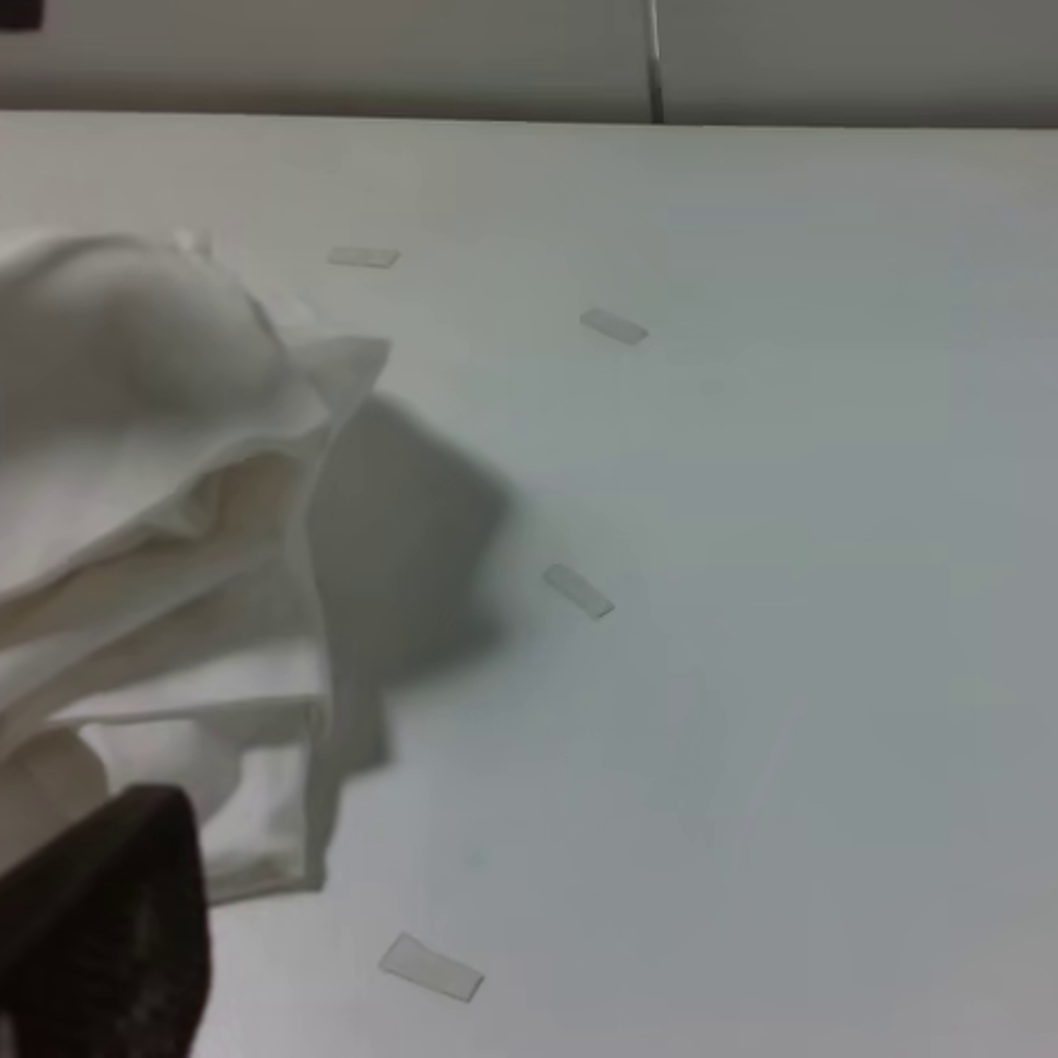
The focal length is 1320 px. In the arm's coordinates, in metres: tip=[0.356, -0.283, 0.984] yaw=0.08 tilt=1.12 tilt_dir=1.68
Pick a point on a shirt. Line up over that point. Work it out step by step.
Shirt: pixel (139, 510)
Spot straight below the gripper: below the picture
Error right in the picture ~ -0.144 m
Error up in the picture ~ 0.172 m
Picture right, in the arm's axes = (cos(yaw), sin(yaw)) = (cos(0.08), sin(0.08)) = (0.997, 0.080)
Picture up, in the arm's axes = (-sin(yaw), cos(yaw)) = (-0.080, 0.997)
Move = error right * picture right + error up * picture up = -0.144 * (0.997, 0.080) + 0.172 * (-0.080, 0.997) = (-0.157, 0.160) m
Target = tip + move = (0.356, -0.283) + (-0.157, 0.160) = (0.199, -0.123) m
Length of the move = sqrt((-0.157)**2 + 0.160**2) = 0.224 m
Lined up before moving (within 0.02 m)? 0.224 >= 0.02, so no
